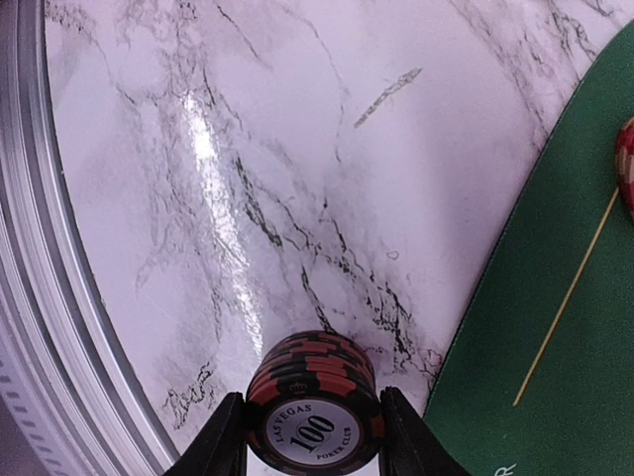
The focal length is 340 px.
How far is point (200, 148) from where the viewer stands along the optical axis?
4.06 inches

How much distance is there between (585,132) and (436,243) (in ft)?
0.232

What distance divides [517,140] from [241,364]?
0.121m

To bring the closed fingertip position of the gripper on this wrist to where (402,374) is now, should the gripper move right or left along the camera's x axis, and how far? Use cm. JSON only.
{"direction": "right", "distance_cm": 3.2}

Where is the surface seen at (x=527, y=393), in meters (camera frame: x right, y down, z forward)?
(0.086, 0.062, 0.105)

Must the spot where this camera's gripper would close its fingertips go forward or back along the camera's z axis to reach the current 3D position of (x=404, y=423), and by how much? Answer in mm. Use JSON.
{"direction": "back", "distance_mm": 22}

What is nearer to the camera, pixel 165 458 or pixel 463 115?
pixel 463 115

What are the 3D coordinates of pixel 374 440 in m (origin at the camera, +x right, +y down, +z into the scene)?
(0.018, 0.056, 0.081)

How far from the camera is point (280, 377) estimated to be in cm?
8.3

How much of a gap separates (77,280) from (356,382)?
0.371ft

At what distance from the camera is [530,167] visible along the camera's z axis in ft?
0.311

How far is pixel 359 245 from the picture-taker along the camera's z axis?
0.104m

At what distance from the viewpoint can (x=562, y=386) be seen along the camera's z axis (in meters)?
0.104

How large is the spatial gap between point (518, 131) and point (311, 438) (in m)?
0.112

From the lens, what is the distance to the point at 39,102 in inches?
4.18

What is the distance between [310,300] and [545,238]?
8.3 centimetres

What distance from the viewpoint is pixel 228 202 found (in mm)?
105

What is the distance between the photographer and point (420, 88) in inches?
3.72

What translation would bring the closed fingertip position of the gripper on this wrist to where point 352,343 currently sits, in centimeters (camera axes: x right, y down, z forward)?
(1.3, -1.7, 1.2)

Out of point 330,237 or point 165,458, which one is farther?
point 165,458

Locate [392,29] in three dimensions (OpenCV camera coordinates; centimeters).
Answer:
(2.6, -6.5, 9.2)

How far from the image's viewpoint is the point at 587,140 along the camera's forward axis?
89 mm

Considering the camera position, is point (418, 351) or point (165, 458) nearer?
point (418, 351)

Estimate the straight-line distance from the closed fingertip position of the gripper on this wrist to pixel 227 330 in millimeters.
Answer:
40

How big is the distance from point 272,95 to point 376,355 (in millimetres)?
91
